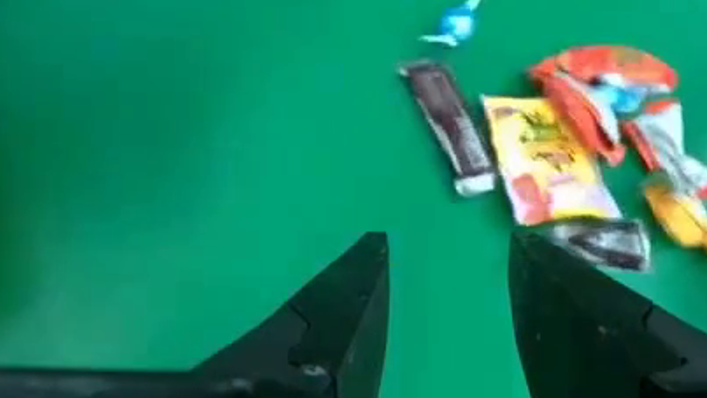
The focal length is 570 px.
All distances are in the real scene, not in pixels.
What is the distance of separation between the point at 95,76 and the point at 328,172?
121 mm

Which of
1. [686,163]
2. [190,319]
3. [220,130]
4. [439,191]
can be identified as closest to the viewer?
[190,319]

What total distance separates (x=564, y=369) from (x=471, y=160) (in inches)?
9.36

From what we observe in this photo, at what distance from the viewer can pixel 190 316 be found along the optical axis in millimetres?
254

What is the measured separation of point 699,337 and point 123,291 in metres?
0.232

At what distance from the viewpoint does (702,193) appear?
0.348 m

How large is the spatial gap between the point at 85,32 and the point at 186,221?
107 millimetres

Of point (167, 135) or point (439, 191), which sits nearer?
point (167, 135)

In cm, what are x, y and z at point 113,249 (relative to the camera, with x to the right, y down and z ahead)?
(-10.4, 2.2, 25.3)

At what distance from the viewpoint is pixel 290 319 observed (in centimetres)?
7.0

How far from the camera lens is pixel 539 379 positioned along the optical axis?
0.088 metres

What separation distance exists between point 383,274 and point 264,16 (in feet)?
0.826

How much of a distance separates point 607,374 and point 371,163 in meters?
0.240

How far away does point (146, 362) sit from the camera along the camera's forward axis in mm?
244

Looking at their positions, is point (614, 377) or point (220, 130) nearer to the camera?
point (614, 377)

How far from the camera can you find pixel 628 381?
0.061 m

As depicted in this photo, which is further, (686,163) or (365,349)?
(686,163)

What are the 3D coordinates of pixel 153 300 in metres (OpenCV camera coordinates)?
(-0.086, 0.043, 0.251)

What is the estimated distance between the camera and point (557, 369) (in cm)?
8.1

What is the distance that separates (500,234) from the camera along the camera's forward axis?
1.026 ft

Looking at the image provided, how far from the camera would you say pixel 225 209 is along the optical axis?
10.70 inches

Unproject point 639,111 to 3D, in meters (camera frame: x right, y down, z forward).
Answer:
(0.192, -0.059, 0.370)

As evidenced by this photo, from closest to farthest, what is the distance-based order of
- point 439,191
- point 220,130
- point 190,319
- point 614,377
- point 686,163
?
point 614,377
point 190,319
point 220,130
point 439,191
point 686,163
